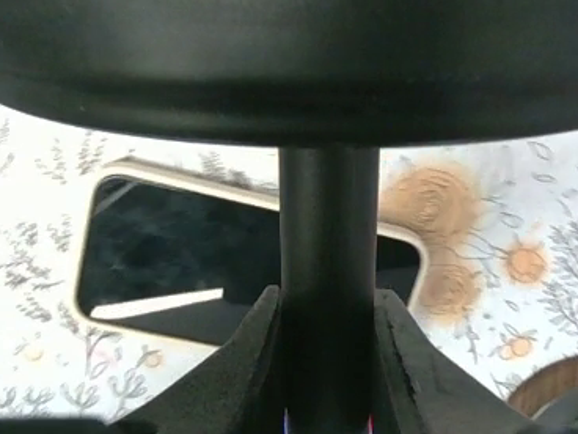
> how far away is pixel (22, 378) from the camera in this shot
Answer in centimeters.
I'd say 32.7 cm.
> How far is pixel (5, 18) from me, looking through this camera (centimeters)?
Maybe 7.1 cm.
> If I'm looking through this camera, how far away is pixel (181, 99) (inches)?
Close to 2.6 in.
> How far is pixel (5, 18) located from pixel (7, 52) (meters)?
About 0.004 m, straight-line.
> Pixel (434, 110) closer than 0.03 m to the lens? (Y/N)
N
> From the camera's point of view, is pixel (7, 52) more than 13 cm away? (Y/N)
N
